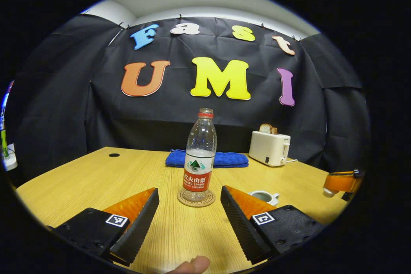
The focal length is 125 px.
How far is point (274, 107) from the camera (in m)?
0.611
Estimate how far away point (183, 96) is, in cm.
59.8
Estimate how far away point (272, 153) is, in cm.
43.2
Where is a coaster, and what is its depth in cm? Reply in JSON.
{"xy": [196, 200], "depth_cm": 22.7}
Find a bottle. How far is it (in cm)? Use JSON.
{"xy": [199, 159], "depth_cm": 21.9}
